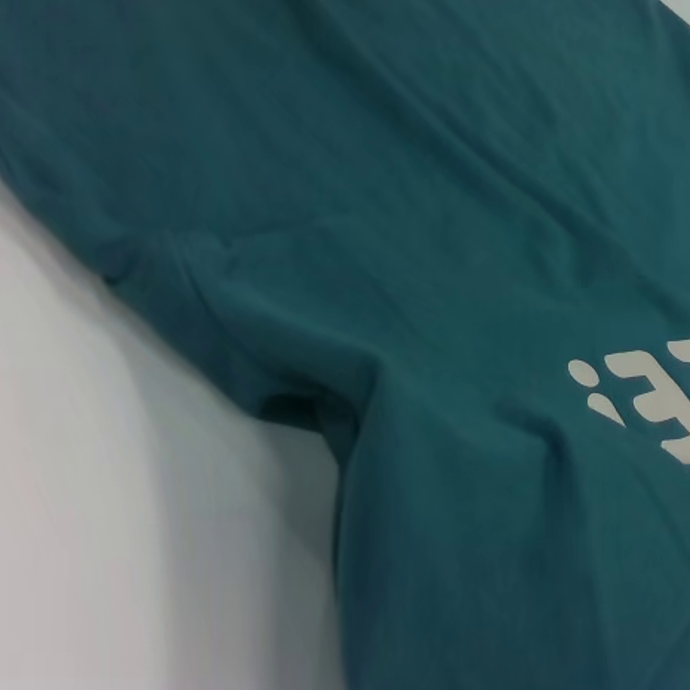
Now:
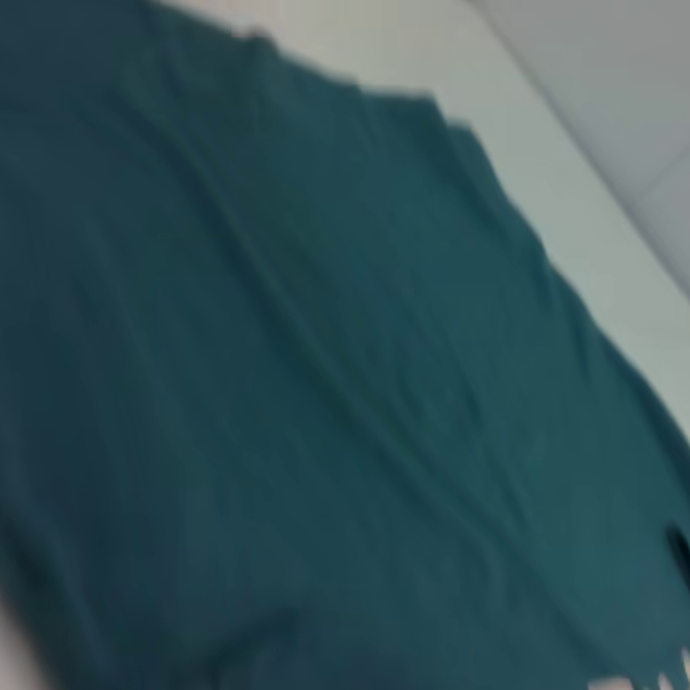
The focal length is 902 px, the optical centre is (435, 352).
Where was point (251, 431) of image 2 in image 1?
[442, 258]
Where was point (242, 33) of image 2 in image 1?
out of view
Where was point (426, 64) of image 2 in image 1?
out of view
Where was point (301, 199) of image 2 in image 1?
[462, 30]
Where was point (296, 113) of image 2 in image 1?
out of view
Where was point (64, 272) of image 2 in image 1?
[237, 123]
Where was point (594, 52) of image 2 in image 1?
out of view
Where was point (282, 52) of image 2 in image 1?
out of view
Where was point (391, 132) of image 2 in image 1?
out of view
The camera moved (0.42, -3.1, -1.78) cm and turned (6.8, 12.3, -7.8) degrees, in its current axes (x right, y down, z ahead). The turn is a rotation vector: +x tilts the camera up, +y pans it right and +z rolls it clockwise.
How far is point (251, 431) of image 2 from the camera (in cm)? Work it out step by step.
In image 1: (442, 258)
Lens distortion: small
Corrected for the turn = (442, 258) rotated by (-6.8, -12.3, 7.8) degrees = (252, 353)
Parallax in y = 353 − 431 = -78 px
Pixels from centre = 353 − 352 = 1 px
Depth = (focal length × move down − pixels from centre × move ahead) ÷ parallax = (902 × (-3.1) − 1 × (-1.78)) ÷ (-78) = (-2796.2 − (-1.78)) ÷ (-78) = -2794.42 ÷ (-78) = 35.8 cm
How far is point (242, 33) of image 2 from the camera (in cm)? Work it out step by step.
In image 1: out of view, so can't triangulate
Estimated depth ≈ 63.0 cm
